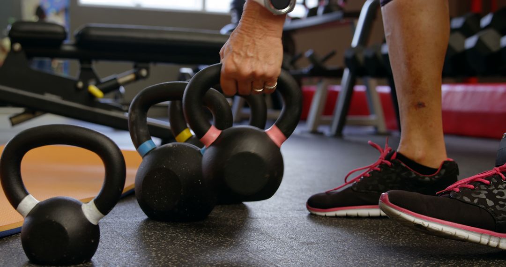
What's the camera's distance to the black kettlebell seen at <173, 160>? [meters] Round it.
1.2

